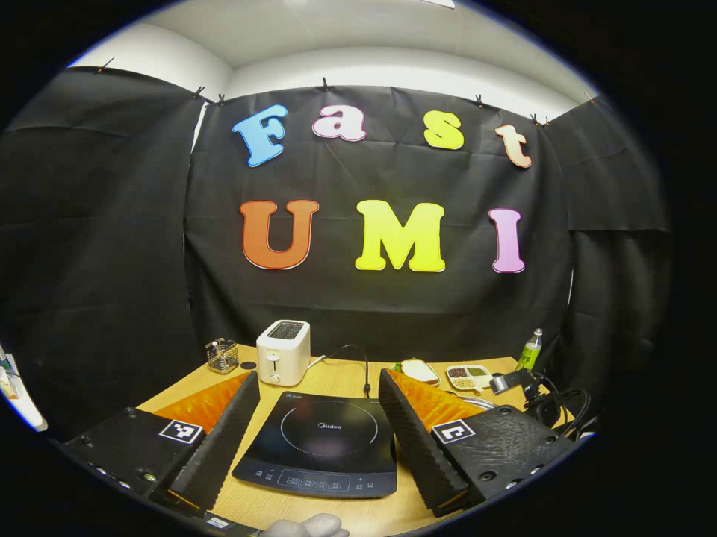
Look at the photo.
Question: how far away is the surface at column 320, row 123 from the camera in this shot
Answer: 91.3 cm

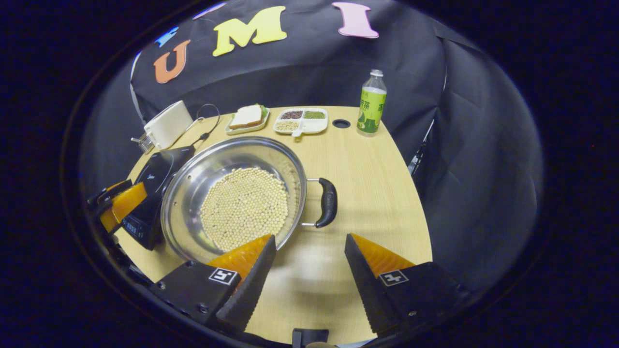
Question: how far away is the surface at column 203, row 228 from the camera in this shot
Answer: 22.9 cm

